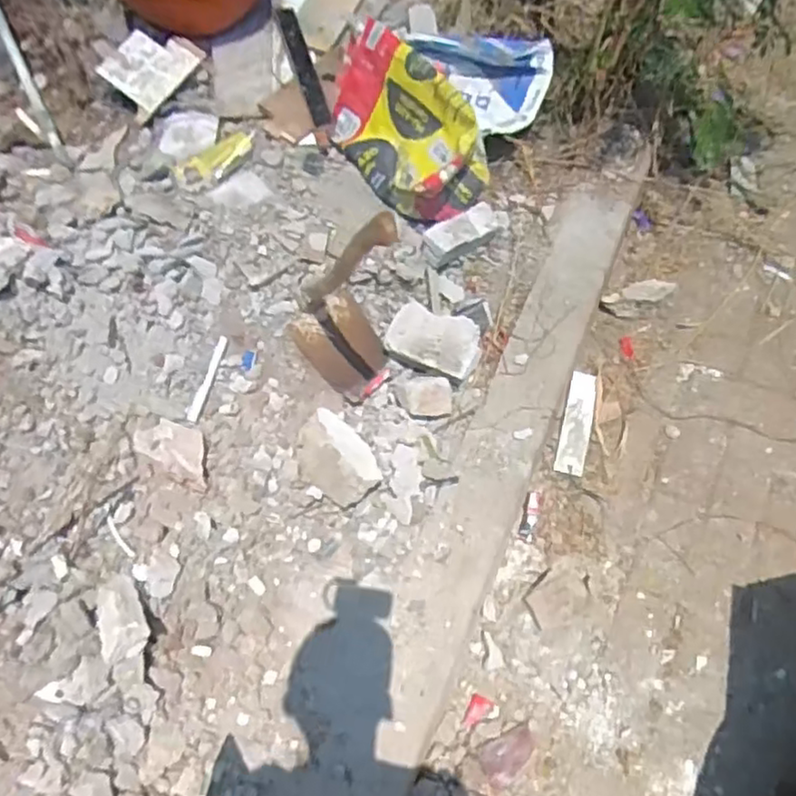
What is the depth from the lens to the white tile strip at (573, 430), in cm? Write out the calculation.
Opposite edges: (588, 374), (567, 475)
Real size parallel to the image plane ≈ 22.5 cm
Apparent size = √((588 - 567)² + (475 - 374)²) = 103 px
Focal length ≈ 680 px
Depth = focal length × real size / apparent size = 680 × 22.5 / 103 = 148.5 cm
